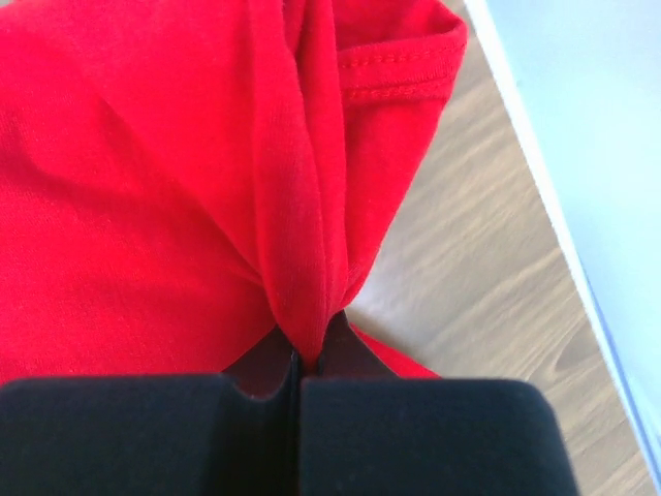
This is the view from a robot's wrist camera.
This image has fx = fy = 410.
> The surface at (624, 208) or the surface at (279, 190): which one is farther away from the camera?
surface at (624, 208)
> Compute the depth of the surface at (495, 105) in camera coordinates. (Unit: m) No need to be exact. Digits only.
0.17
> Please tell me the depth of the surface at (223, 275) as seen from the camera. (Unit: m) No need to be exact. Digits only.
0.14
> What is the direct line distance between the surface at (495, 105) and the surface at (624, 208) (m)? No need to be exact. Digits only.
0.08
